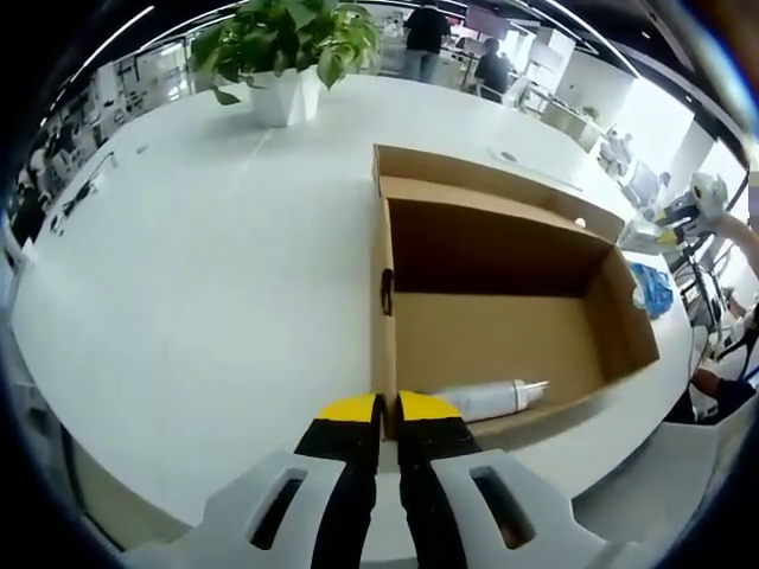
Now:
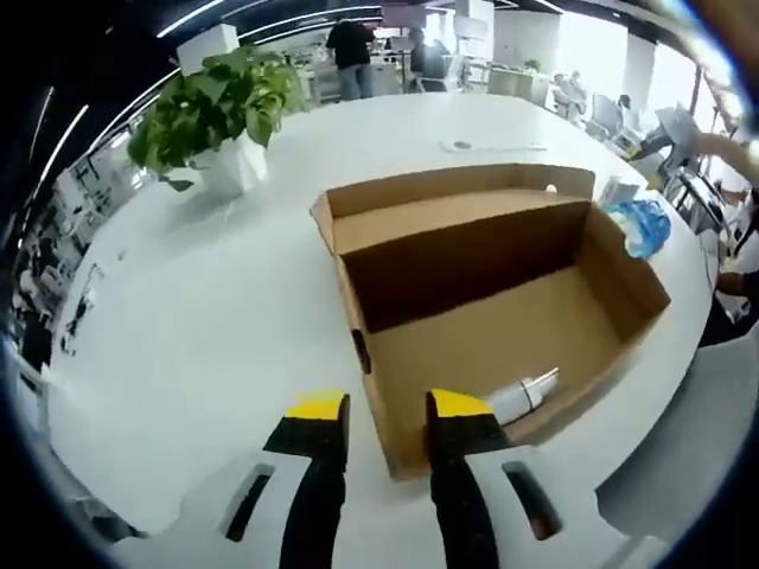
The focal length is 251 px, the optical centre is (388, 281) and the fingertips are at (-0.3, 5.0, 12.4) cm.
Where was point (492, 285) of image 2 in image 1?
[508, 286]
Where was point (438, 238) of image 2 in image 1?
[481, 220]
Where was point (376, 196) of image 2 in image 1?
[424, 167]
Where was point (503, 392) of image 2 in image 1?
[497, 385]
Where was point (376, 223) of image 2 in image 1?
[422, 188]
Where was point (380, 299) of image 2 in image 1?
[406, 261]
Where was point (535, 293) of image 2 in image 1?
[541, 309]
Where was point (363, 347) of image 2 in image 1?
[388, 290]
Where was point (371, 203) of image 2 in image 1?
[417, 173]
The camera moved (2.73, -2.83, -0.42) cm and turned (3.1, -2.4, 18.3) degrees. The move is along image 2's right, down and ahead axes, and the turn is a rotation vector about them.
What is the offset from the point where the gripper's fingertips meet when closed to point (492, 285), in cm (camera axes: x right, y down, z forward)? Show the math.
Same point in image 1: (508, 286)
Lens distortion: too large to triangulate
Depth ≈ 25.5 cm
Right of the camera ≈ 11.3 cm
Down from the camera ≈ 0.3 cm
From the fingertips = (right, down, depth) - fingertips = (11.3, 0.3, 25.5) - (-0.3, 5.0, 12.4) = (11.6, -4.7, 13.1) cm
Between the fingers? no
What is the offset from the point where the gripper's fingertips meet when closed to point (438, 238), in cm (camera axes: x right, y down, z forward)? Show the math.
Same point in image 1: (481, 220)
Lens distortion: too large to triangulate
Depth ≈ 19.5 cm
Right of the camera = (x - centre x) × depth / focal length = (438 - 388) × 19.5 / 251 = 3.9 cm
Down from the camera = (y - centre y) × depth / focal length = (238 - 281) × 19.5 / 251 = -3.3 cm
From the fingertips = (right, down, depth) - fingertips = (3.9, -3.3, 19.5) - (-0.3, 5.0, 12.4) = (4.2, -8.3, 7.1) cm
Between the fingers? no
